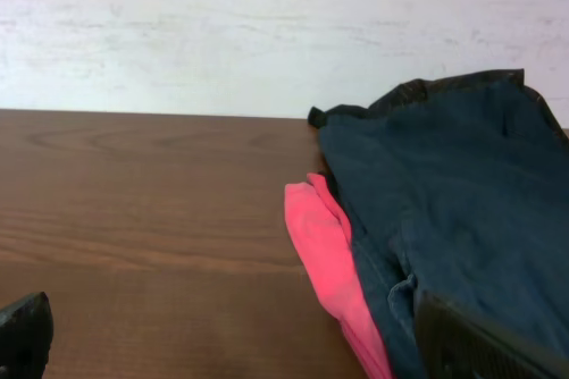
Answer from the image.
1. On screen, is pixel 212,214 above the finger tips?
yes
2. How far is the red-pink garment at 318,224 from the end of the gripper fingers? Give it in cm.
28.9 cm
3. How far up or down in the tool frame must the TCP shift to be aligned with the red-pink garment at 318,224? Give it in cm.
11.6 cm down
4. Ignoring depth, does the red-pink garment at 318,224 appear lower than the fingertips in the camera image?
no
